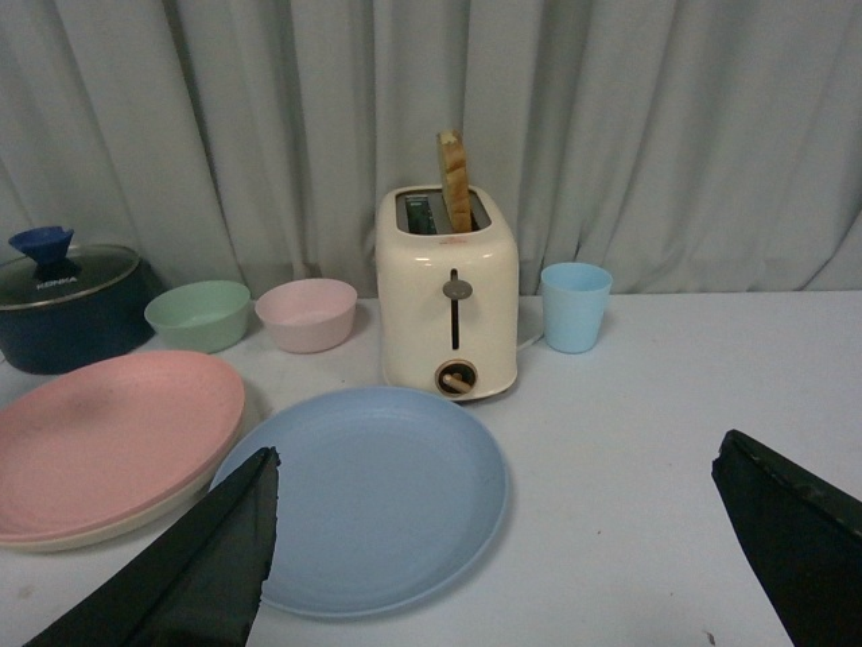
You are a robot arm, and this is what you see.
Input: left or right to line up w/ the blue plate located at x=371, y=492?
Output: For the blue plate located at x=371, y=492, it's left.
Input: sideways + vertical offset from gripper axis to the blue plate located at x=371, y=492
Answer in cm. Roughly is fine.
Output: The gripper should go 6 centimetres to the left and 25 centimetres down.
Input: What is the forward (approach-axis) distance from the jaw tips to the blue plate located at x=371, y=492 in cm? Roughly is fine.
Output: Still 23 centimetres.
